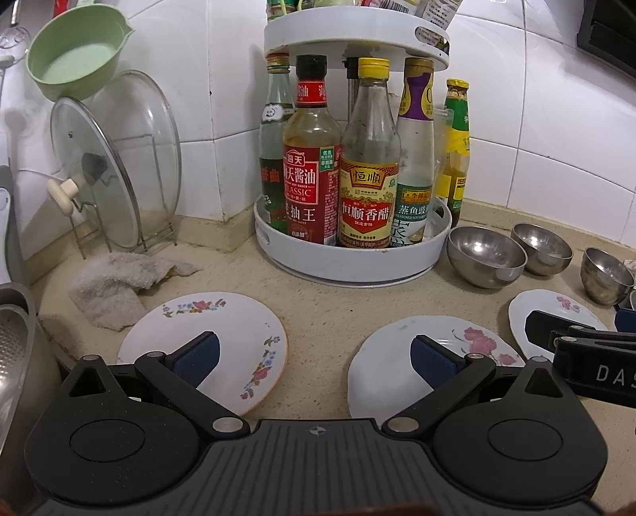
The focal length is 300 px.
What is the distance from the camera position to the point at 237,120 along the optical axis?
14.37 inches

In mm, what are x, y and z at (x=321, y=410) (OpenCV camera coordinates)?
(5, 104, 203)

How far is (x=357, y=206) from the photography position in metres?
0.28

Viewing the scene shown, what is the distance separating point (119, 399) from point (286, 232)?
30.6 cm

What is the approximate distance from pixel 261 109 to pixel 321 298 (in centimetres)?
29.9

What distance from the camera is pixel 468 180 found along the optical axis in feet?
1.57

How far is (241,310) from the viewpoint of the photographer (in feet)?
0.91

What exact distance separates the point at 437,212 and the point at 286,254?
0.23 meters

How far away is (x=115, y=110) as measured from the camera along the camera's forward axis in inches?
11.10

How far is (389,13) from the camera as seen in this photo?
19.8 centimetres

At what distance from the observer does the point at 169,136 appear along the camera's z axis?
13.02 inches

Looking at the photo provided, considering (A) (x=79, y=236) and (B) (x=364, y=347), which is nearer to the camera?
(B) (x=364, y=347)

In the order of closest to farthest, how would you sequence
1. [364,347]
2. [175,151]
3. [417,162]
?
1. [364,347]
2. [417,162]
3. [175,151]

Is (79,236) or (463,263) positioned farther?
(79,236)

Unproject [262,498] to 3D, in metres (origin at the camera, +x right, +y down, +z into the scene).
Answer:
(-0.009, 0.039, 0.040)

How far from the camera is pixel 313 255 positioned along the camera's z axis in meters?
0.31

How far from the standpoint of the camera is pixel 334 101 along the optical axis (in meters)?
0.49

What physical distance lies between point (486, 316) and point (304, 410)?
0.689ft

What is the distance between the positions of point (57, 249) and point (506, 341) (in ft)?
2.09

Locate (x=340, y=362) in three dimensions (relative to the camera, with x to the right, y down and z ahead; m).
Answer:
(0.021, 0.078, 0.240)

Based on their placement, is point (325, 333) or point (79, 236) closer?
point (325, 333)

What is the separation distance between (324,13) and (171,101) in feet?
0.75

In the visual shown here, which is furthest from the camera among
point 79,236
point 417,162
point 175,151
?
point 79,236
